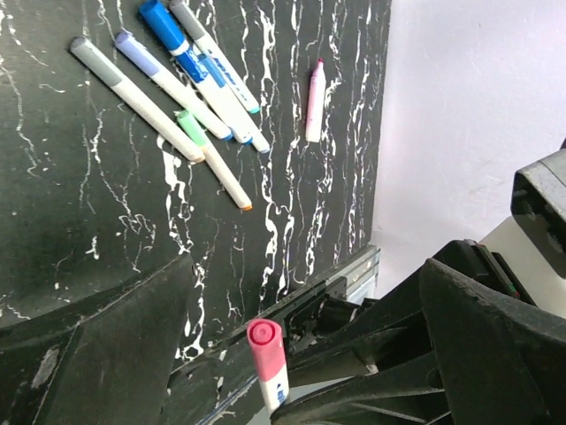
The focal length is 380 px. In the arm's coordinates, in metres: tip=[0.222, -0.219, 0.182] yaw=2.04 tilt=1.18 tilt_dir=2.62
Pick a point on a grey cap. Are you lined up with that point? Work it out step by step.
Grey cap: pixel (85, 50)
Going straight down, the gripper lands at: (44, 205)
Offset right in the picture ≈ 0.037 m
Offset up in the picture ≈ 0.086 m
Picture right, in the arm's axes = (cos(yaw), sin(yaw)) = (cos(2.04), sin(2.04)) = (-0.452, 0.892)
Picture up, in the arm's axes = (-sin(yaw), cos(yaw)) = (-0.892, -0.452)
Move = offset right × picture right + offset up × picture up = 0.037 × (-0.452, 0.892) + 0.086 × (-0.892, -0.452) = (-0.093, -0.006) m
Goal = tip + move = (0.222, -0.219) + (-0.093, -0.006) = (0.129, -0.225) m
Length of the move = √((-0.093)² + (-0.006)²) = 0.093 m
Lined up (within 0.02 m)? 0.093 ≥ 0.02, so no
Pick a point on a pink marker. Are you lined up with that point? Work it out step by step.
Pink marker: pixel (264, 329)
Going straight down, the gripper lands at: (44, 205)
Offset right in the picture ≈ -0.023 m, after correcting for the viewing angle (in raw pixels, the point is right of the landing spot)
Offset up in the picture ≈ -0.016 m
Picture right, in the arm's axes = (cos(yaw), sin(yaw)) = (cos(2.04), sin(2.04)) = (-0.452, 0.892)
Picture up, in the arm's axes = (-sin(yaw), cos(yaw)) = (-0.892, -0.452)
Move = offset right × picture right + offset up × picture up = -0.023 × (-0.452, 0.892) + (-0.016) × (-0.892, -0.452) = (0.025, -0.013) m
Goal = tip + move = (0.222, -0.219) + (0.025, -0.013) = (0.247, -0.232) m
Length of the move = √(0.025² + (-0.013)²) = 0.028 m
Lined up (within 0.02 m)? 0.028 ≥ 0.02, so no
